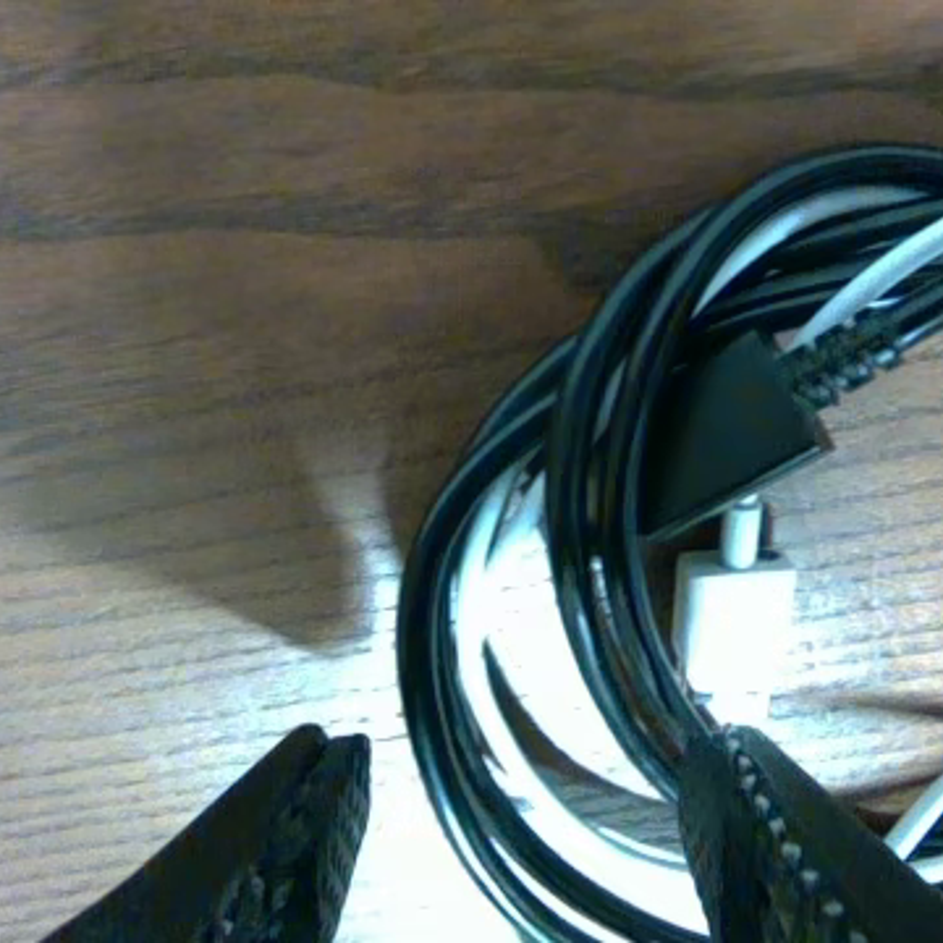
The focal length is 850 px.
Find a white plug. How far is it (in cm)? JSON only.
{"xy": [734, 588], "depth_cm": 10.1}
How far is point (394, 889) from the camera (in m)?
0.124
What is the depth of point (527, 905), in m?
0.113
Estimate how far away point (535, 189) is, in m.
0.091
